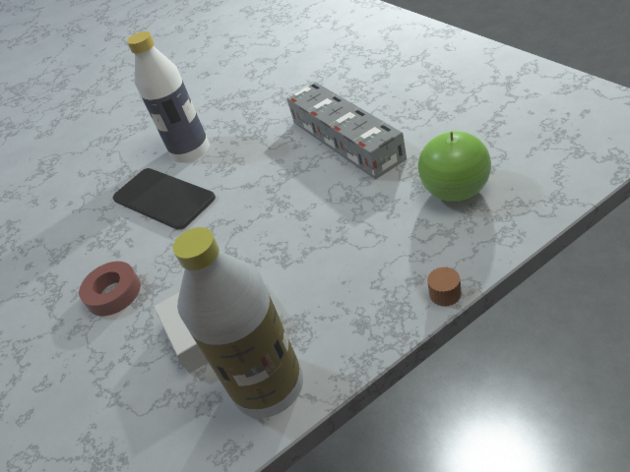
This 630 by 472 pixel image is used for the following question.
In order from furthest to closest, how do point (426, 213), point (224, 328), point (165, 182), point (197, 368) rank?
point (165, 182), point (426, 213), point (197, 368), point (224, 328)

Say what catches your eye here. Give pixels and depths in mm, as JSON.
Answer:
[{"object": "bottle", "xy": [236, 326], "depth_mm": 446}, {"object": "cap", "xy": [444, 286], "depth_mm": 562}]

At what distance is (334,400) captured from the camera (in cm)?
53.0

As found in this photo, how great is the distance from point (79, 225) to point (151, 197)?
0.336ft

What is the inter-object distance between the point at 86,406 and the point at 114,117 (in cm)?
53.8

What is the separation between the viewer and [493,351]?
1582mm

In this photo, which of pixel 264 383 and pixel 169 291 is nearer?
pixel 264 383

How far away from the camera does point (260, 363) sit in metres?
0.482

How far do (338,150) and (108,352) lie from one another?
1.191 feet

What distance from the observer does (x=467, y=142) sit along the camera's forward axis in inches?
24.70

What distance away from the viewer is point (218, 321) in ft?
1.447

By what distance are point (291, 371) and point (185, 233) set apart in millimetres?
163

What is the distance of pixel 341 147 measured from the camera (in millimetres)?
756

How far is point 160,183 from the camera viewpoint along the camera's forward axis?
2.641 ft

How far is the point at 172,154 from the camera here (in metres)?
0.838

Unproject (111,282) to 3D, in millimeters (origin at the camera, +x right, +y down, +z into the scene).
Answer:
(-234, 54, 699)

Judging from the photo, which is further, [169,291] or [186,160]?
[186,160]

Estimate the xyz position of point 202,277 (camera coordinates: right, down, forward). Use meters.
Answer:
(-0.080, 0.030, 0.433)
